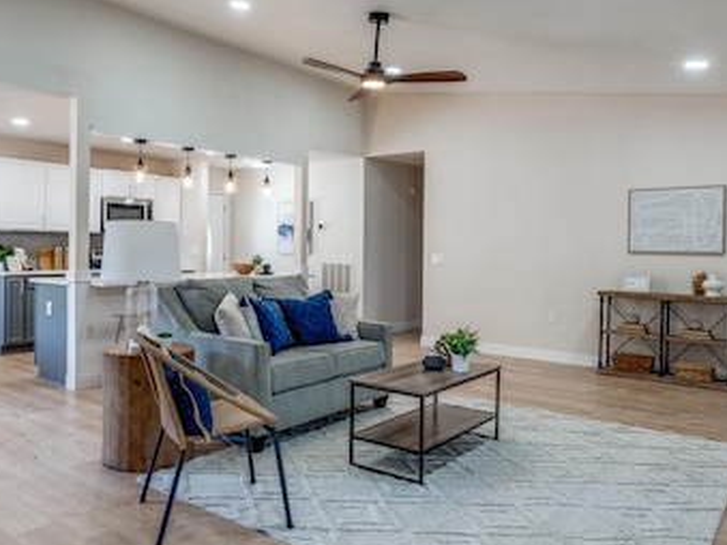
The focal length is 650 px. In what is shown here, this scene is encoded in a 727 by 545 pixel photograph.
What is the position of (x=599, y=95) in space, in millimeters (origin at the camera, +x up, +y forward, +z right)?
(1820, 7185, 2374)

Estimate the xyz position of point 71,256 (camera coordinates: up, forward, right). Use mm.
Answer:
(135, 5203, -2453)

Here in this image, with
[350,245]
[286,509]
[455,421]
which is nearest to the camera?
[286,509]

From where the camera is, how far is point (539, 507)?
3279 millimetres

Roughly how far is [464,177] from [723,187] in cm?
257

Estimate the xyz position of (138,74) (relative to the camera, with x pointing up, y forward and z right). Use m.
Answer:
(1.76, 5.61, -2.01)

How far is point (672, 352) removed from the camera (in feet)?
22.5

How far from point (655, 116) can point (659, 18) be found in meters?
2.75

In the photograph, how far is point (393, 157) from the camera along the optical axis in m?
8.73

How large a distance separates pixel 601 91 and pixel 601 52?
1678 millimetres

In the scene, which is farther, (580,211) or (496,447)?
(580,211)

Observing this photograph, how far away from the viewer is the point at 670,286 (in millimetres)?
6964

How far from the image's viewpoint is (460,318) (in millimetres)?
8054

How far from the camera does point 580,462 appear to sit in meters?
4.01

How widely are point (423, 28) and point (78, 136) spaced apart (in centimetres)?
290

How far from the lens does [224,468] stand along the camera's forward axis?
11.6 ft

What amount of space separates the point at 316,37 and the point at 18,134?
3804 mm

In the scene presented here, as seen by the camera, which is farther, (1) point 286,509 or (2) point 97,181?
(2) point 97,181

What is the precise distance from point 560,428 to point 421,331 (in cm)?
452

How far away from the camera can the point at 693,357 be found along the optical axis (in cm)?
678

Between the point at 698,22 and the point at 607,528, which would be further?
the point at 698,22

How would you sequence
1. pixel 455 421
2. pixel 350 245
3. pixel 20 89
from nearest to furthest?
pixel 455 421, pixel 20 89, pixel 350 245

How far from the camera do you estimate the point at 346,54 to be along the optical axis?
627 cm
